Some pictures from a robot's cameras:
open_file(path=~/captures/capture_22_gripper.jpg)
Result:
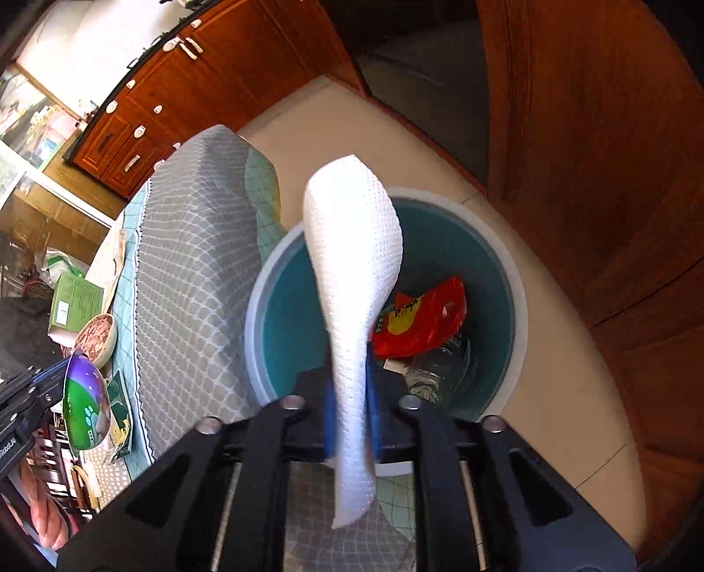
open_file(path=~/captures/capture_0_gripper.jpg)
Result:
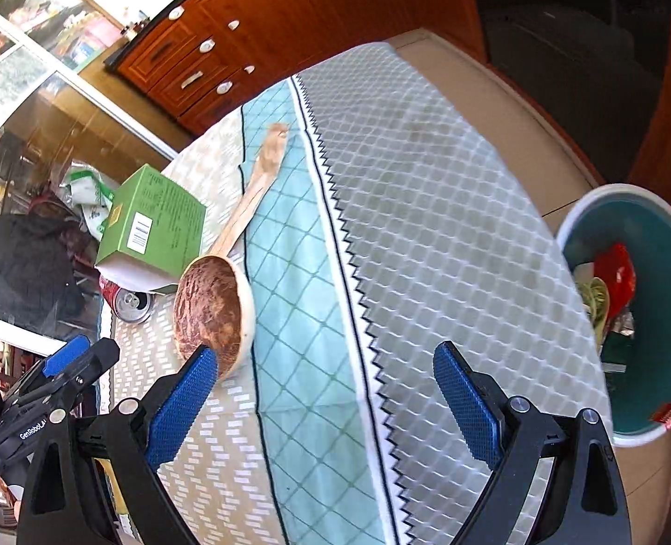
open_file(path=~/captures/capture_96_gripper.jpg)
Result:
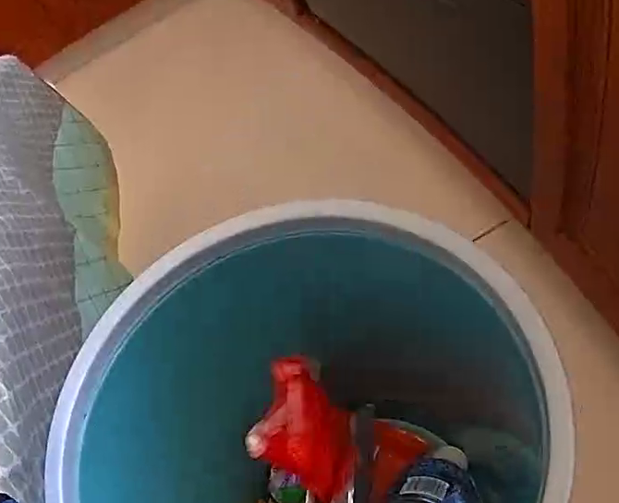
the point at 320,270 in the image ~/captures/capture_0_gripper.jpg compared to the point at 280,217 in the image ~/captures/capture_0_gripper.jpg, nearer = The point at 320,270 in the image ~/captures/capture_0_gripper.jpg.
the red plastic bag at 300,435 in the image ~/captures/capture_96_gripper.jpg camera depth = 276 mm.
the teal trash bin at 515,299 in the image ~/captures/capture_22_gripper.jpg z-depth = 159 mm.
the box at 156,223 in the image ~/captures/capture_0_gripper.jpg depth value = 220 mm.
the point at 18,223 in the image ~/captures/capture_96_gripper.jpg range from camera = 314 mm.
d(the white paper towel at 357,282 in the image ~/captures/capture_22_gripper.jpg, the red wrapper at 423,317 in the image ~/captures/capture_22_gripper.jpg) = 226 mm.
